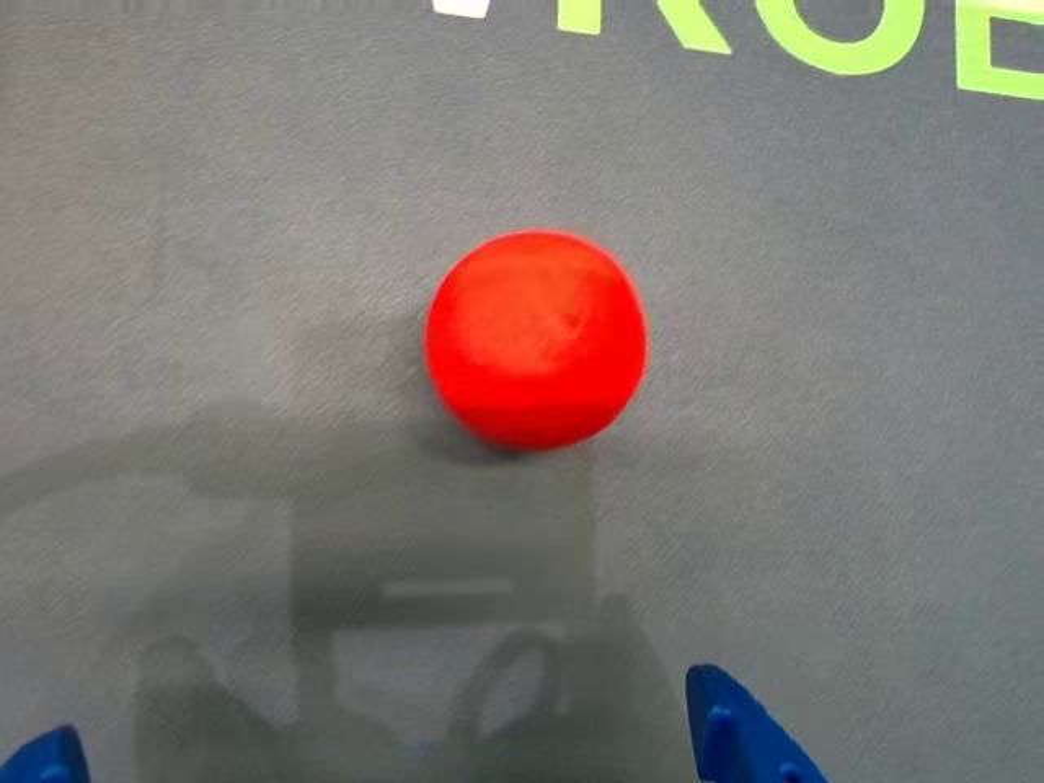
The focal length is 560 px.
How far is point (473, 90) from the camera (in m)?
0.111
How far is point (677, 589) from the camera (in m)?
0.107
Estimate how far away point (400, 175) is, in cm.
10.7
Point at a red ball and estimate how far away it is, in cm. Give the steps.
Position in the image: (534, 338)
Edges: (426, 340), (645, 340)
Span in pixels = 645 - 426 = 219 px
Physical span: about 3.3 cm
Depth = focal length * physical span / span in pixels = 560 * 3.3 / 219 = 8.4 cm
